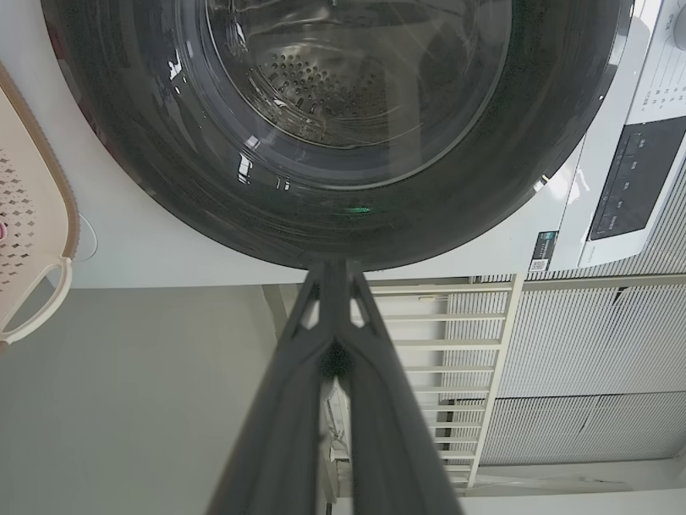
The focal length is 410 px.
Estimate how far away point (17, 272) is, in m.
0.441
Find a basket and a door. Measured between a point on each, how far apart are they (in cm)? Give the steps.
Basket: pixel (51, 185), depth ≈ 46.2 cm
Door: pixel (127, 118), depth ≈ 39.0 cm
Offset across the image ≈ 14.0 cm
Depth offset = 46.2 - 39.0 = 7.2 cm
Total distance = √(offset across the image² + depth offset²) = √(14.0² + 7.2²) = 15.7 cm
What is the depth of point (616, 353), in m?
2.149
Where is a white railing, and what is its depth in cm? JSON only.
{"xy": [448, 346], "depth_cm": 207.2}
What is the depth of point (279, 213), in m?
0.463
